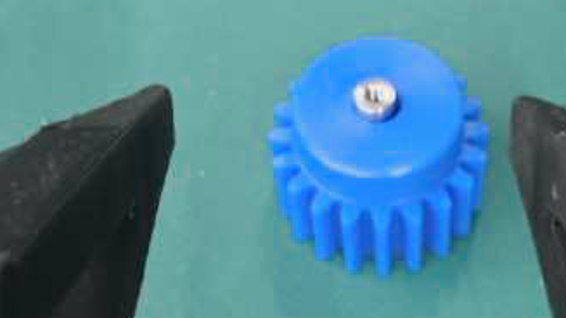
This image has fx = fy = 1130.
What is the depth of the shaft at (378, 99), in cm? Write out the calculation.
Real size ≈ 1.2 cm
Endpoints: (353, 99), (397, 99)
Size in the image = 397 - 353 = 44 px
Depth = focal length × real size / size in the image = 1130 × 1.2 / 44 = 30.8 cm
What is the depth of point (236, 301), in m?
0.334
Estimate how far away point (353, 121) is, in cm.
31.9
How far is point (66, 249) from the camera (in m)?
0.113
